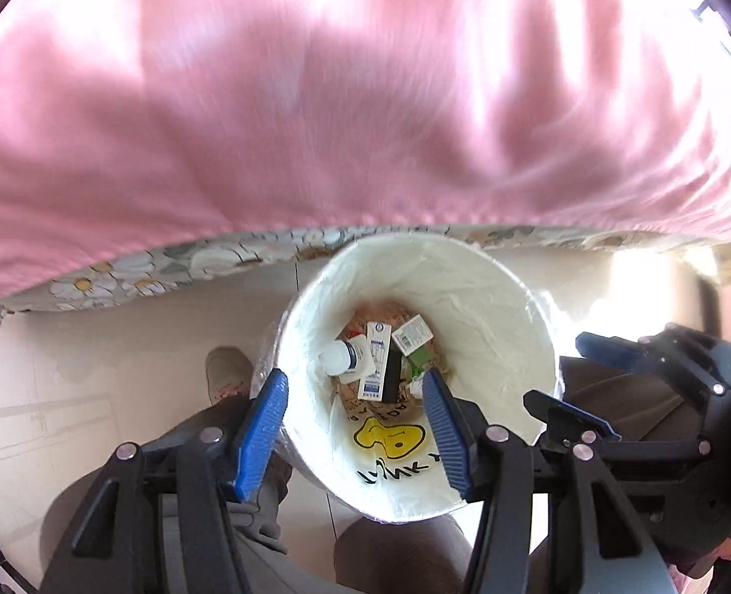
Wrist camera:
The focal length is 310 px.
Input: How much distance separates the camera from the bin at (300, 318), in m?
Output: About 0.234 meters.
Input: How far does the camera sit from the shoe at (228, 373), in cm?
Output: About 43.9 centimeters.
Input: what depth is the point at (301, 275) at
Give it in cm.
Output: About 53.0 centimeters.
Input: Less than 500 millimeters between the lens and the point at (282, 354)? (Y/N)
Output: Y.
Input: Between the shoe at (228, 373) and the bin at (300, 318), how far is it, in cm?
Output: About 28.3 centimeters.
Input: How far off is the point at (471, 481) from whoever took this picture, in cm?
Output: About 6.3 centimeters.
